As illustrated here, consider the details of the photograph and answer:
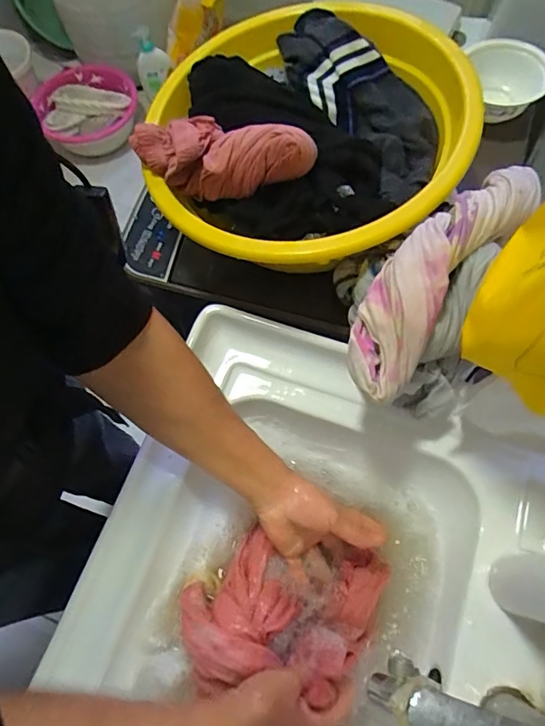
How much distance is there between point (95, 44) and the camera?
5.200 feet

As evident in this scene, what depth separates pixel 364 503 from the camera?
0.590 m

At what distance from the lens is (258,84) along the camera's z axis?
534 mm

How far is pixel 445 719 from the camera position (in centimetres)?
34.5

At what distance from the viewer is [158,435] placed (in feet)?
1.459

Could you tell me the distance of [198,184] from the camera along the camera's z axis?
50.5 centimetres

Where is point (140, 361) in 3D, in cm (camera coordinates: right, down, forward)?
(-11.0, -0.1, 40.7)

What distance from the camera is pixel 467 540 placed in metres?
0.536

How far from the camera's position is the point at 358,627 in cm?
53.2

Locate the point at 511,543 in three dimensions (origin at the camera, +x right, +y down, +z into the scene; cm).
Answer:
(25.3, 19.1, 51.8)

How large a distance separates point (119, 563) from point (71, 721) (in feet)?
0.560

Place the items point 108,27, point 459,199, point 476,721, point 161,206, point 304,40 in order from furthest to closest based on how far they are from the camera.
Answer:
1. point 108,27
2. point 304,40
3. point 161,206
4. point 459,199
5. point 476,721

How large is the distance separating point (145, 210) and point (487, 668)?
661 millimetres

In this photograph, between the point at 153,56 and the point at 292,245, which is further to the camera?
the point at 153,56

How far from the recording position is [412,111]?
1.852ft

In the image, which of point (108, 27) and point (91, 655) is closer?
point (91, 655)

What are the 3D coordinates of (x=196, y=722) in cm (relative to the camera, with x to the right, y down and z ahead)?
(-6.0, 28.7, 39.0)

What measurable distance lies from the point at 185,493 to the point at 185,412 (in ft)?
0.592

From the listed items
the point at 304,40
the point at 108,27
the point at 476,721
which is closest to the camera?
the point at 476,721

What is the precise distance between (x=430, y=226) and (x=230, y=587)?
425 millimetres

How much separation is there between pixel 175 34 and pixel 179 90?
1.341 metres

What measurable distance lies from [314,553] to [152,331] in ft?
1.044

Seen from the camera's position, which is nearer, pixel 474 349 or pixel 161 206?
pixel 474 349
